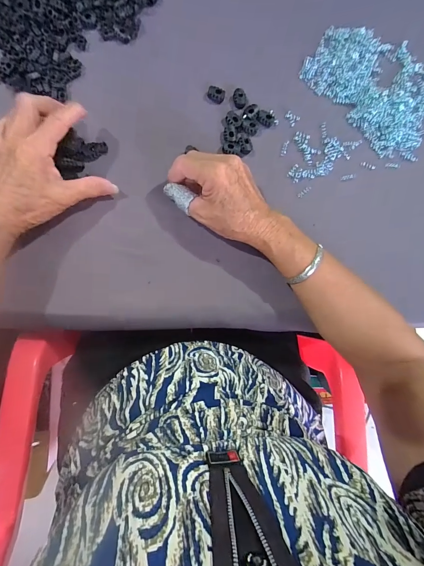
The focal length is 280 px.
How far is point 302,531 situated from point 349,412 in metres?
0.214

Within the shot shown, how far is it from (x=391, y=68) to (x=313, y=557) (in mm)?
572

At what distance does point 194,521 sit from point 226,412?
0.343 feet

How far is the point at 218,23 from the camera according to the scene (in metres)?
0.381

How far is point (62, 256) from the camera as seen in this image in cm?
31.8

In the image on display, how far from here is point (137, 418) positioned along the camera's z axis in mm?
294

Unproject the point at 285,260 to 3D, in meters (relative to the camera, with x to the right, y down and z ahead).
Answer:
(0.079, -0.024, 0.307)

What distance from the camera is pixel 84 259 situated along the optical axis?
330mm

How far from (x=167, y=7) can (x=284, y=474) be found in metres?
0.541

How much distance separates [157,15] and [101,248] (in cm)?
31.3

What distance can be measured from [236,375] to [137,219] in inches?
8.58

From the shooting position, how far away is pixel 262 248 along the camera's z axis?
12.18 inches

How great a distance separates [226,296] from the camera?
0.356m

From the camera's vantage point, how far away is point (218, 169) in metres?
0.277

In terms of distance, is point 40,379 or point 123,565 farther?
point 40,379

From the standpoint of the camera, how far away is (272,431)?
279mm

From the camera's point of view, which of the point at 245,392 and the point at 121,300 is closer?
the point at 245,392

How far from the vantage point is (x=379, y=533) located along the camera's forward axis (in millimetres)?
194

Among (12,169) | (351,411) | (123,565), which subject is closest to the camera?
(123,565)

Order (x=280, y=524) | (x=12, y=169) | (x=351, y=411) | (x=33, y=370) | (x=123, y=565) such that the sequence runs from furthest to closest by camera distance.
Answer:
(x=351, y=411), (x=33, y=370), (x=12, y=169), (x=280, y=524), (x=123, y=565)

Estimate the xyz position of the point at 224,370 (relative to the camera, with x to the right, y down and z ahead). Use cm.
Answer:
(1.4, 9.9, 32.2)

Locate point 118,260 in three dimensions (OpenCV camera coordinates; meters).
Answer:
(-0.114, -0.028, 0.346)

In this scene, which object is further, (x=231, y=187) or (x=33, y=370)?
(x=33, y=370)
